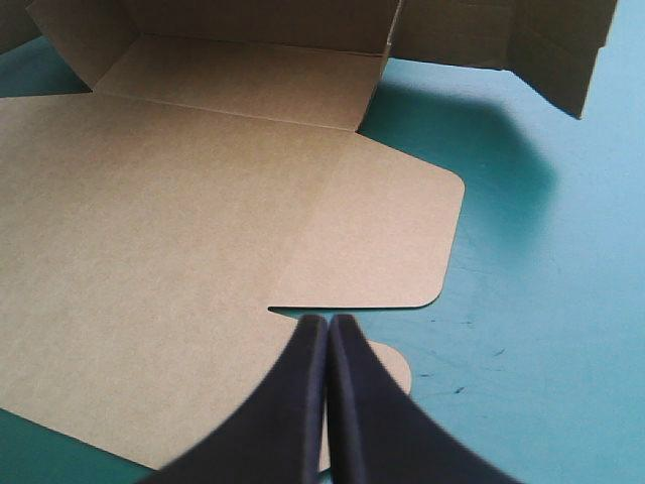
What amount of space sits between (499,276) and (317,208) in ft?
0.42

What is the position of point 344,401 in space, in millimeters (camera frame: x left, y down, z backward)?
(-4, 30, -82)

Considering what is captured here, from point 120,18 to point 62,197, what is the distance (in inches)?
7.96

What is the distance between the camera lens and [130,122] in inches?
16.68

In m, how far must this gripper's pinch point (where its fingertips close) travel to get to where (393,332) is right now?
0.17

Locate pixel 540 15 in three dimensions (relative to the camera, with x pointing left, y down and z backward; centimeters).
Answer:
(-15.1, -14.0, -34.6)

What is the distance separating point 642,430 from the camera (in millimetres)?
244

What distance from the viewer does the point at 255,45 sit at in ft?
1.60

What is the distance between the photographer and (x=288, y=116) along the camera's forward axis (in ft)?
1.37

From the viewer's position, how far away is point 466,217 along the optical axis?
1.120 ft

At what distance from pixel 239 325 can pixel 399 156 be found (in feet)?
0.58

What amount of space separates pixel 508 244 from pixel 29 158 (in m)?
0.37

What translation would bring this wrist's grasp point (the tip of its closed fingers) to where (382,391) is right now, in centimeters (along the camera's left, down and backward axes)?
(-0.9, -0.3, 3.8)

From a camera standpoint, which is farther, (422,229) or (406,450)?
(422,229)

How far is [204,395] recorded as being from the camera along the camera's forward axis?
264mm

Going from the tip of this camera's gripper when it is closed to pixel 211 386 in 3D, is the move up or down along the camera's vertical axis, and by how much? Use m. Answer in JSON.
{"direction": "down", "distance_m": 0.058}

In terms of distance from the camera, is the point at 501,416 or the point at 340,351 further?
the point at 501,416

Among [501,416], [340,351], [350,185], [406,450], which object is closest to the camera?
[406,450]

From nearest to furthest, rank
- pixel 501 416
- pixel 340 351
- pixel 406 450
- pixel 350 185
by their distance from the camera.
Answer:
pixel 406 450
pixel 340 351
pixel 501 416
pixel 350 185

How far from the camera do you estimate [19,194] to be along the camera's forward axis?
375 millimetres

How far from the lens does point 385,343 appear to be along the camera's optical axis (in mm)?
281

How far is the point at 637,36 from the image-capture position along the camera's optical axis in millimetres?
480

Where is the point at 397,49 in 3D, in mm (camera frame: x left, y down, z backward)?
(-67, -148, -439)

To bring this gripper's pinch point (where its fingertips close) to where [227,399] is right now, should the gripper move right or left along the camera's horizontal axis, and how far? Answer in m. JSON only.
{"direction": "left", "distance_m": 0.051}

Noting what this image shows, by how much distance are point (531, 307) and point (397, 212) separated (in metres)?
0.10

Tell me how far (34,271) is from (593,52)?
382 millimetres
